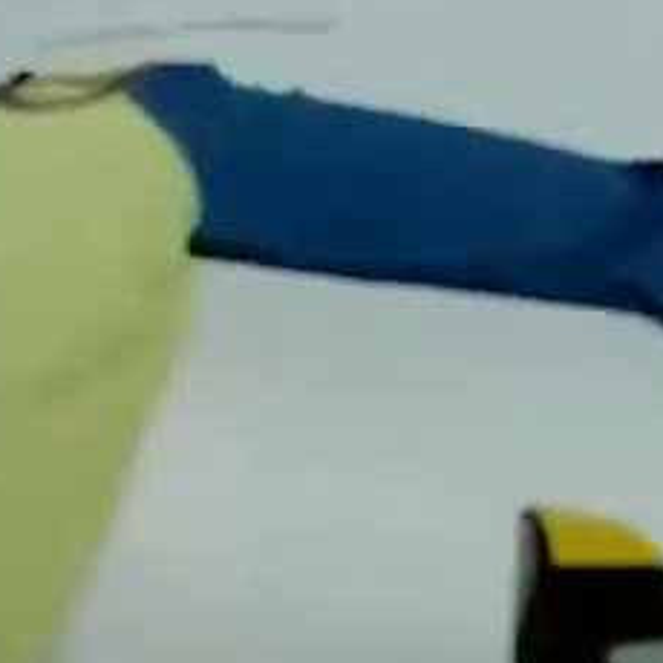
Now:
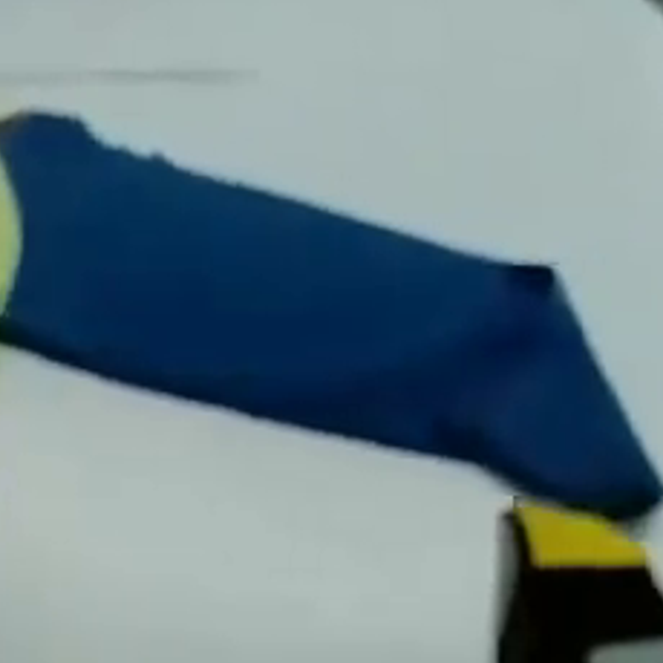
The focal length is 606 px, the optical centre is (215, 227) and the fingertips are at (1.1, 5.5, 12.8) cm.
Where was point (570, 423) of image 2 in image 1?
out of view
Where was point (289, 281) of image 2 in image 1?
[451, 182]
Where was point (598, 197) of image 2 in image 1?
out of view
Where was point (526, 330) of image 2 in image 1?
[654, 210]
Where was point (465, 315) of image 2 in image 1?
[601, 203]
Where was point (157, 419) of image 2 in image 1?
[369, 303]
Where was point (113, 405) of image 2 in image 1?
[331, 295]
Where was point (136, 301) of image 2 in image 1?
[324, 208]
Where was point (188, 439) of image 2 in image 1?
[399, 317]
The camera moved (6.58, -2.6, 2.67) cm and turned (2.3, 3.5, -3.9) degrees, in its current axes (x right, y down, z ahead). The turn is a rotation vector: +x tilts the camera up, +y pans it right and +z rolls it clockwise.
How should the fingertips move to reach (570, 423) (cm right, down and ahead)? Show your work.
In image 1: out of view, so can't triangulate
Estimated depth ≈ 17.6 cm
Right of the camera ≈ 12.3 cm
Down from the camera ≈ 6.8 cm
Offset = (right, down, depth) - fingertips = (12.3, 6.8, 17.6) - (1.1, 5.5, 12.8) = (11.2, 1.3, 4.8) cm
Would closing now pinch that exact spot? no
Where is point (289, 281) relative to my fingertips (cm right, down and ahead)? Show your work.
In image 1: (451, 182)
Lens distortion: too large to triangulate
Estimated depth ≈ 25.6 cm
Right of the camera = (x - centre x) * depth / focal length = (289 - 215) * 25.6 / 606 = 3.1 cm
Down from the camera = (y - centre y) * depth / focal length = (281 - 227) * 25.6 / 606 = 2.3 cm
Offset = (right, down, depth) - fingertips = (3.1, 2.3, 25.6) - (1.1, 5.5, 12.8) = (2.0, -3.2, 12.8) cm
Would closing now pinch that exact spot? no
